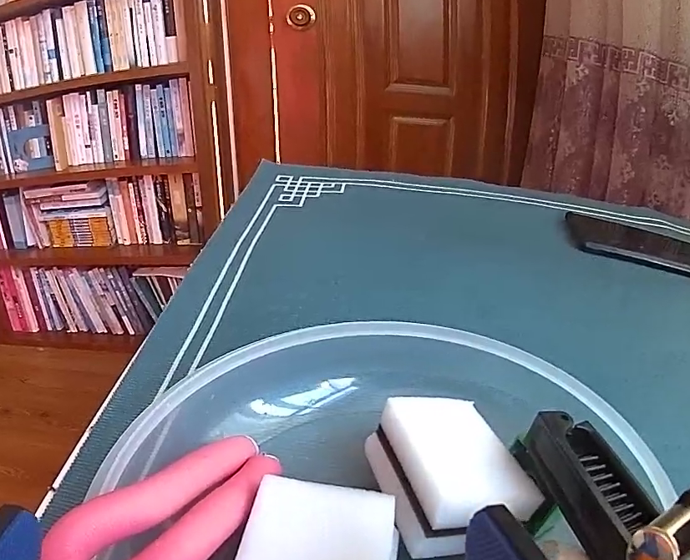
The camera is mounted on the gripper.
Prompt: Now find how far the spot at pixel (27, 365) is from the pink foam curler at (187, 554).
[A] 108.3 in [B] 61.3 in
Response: B

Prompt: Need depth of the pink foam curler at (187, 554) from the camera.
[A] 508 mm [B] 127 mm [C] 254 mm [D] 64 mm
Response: B

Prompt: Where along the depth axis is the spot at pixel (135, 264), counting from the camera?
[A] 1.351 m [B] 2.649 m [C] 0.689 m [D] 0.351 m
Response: A

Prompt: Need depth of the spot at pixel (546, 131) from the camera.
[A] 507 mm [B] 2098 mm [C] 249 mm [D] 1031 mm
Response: D

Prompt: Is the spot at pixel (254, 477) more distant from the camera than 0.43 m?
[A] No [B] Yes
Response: A

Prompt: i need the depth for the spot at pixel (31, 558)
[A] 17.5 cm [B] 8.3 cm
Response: B

